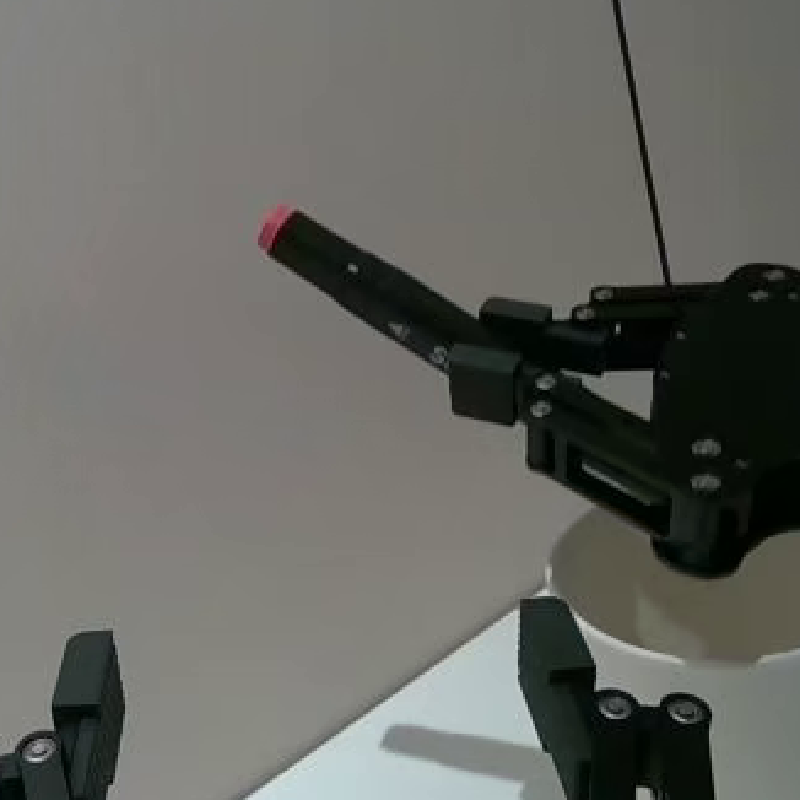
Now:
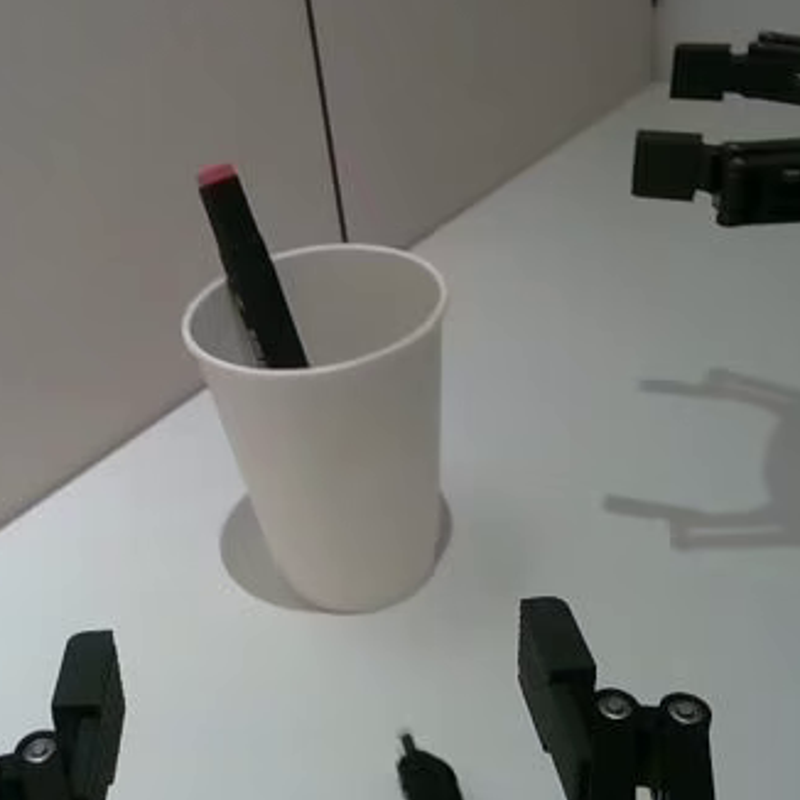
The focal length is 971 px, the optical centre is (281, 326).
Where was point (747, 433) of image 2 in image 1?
out of view
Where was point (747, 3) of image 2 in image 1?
out of view
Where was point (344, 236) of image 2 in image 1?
hidden
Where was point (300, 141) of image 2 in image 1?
hidden
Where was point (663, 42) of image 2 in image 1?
out of view
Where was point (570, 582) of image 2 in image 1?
out of view
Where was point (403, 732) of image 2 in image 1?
out of view
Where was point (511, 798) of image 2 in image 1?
out of view
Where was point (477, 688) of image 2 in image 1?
out of view
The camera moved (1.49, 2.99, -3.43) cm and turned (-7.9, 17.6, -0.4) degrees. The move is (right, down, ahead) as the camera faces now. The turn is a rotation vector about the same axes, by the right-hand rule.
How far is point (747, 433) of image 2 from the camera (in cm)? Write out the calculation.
Match in image 1: out of view, so can't triangulate
Estimated depth ≈ 41.4 cm
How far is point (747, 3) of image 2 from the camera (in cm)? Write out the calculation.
Match in image 1: out of view, so can't triangulate
Estimated depth ≈ 73.2 cm
